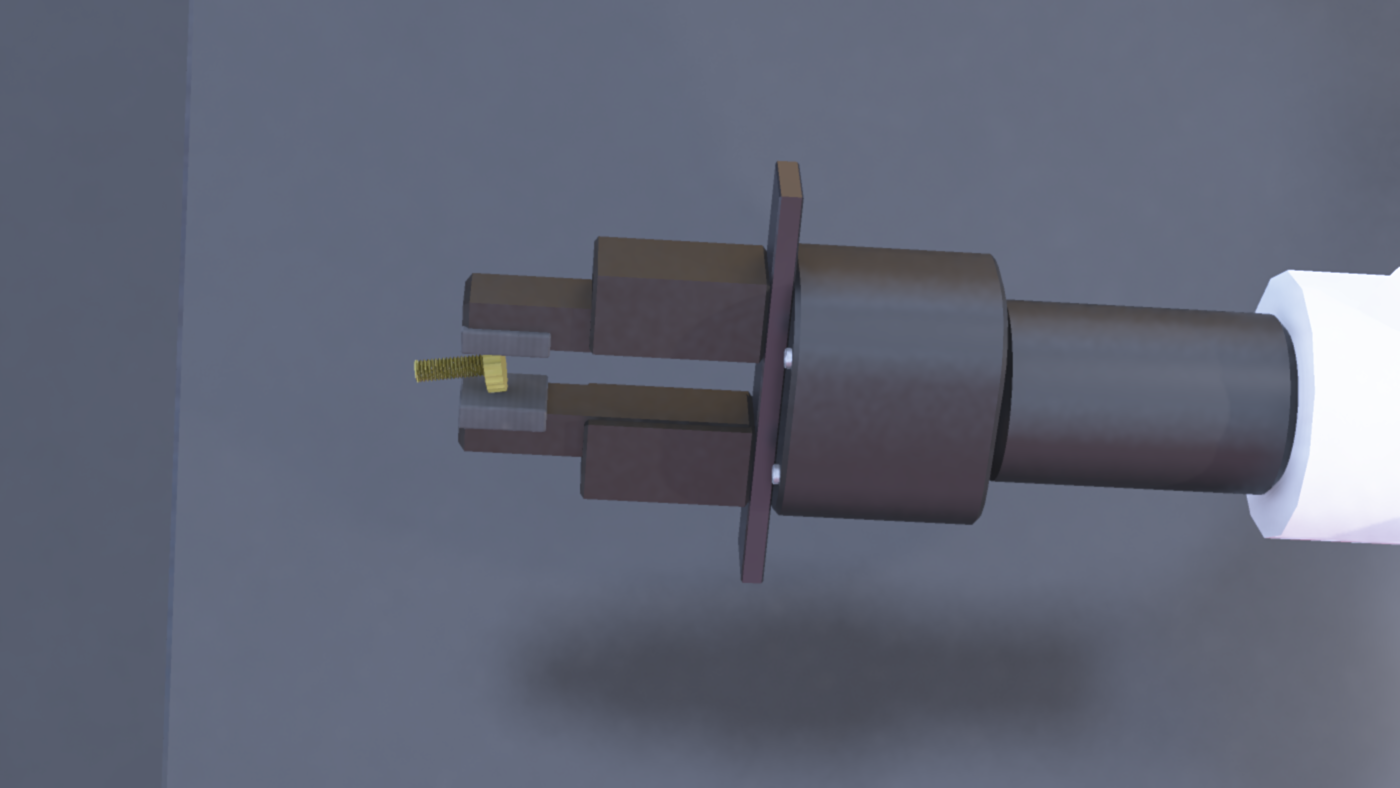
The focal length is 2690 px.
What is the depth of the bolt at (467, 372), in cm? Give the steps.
Real size ≈ 2.4 cm
Edge pixels: (415, 370), (506, 374)
Size in the image = √((506 - 415)² + (374 - 370)²) = 91 px
Distance = focal length · real size / size in the image = 2690 · 2.4 / 91 = 70.9 cm
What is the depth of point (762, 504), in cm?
69.8
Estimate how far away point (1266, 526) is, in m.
0.701
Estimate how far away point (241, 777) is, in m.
0.823
